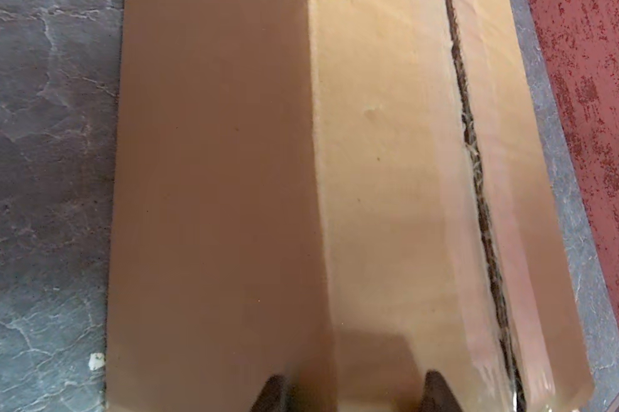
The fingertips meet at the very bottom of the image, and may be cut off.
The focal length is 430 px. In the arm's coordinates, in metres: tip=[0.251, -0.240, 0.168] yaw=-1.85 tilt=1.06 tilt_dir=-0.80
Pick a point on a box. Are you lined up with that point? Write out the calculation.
Box: at (333, 194)
Spot straight below the gripper: (352, 401)
Offset right in the picture ≈ -0.014 m
Offset up in the picture ≈ 0.040 m
Picture right, in the arm's axes = (cos(yaw), sin(yaw)) = (cos(-1.85), sin(-1.85)) = (-0.276, -0.961)
Picture up, in the arm's axes = (-sin(yaw), cos(yaw)) = (0.961, -0.276)
Move = offset right × picture right + offset up × picture up = -0.014 × (-0.276, -0.961) + 0.040 × (0.961, -0.276) = (0.042, 0.002) m
Goal = tip + move = (0.251, -0.240) + (0.042, 0.002) = (0.293, -0.238) m
Distance to move = √(0.042² + 0.002²) = 0.042 m
Lined up (within 0.02 m)? 0.042 ≥ 0.02, so no
